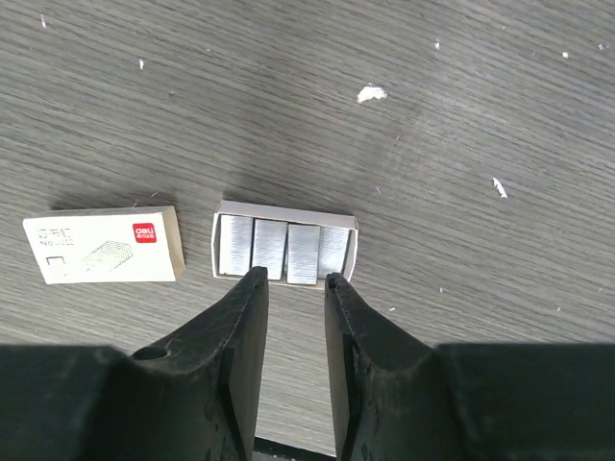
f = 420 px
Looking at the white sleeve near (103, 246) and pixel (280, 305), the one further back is pixel (280, 305).
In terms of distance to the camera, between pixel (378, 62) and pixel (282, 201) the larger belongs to pixel (282, 201).
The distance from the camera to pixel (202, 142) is 16 cm.
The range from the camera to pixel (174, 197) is 17 cm.
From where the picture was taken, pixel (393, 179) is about 16 cm away.
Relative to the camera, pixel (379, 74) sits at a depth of 15 cm.
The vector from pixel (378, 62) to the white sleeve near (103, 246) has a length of 12 cm.
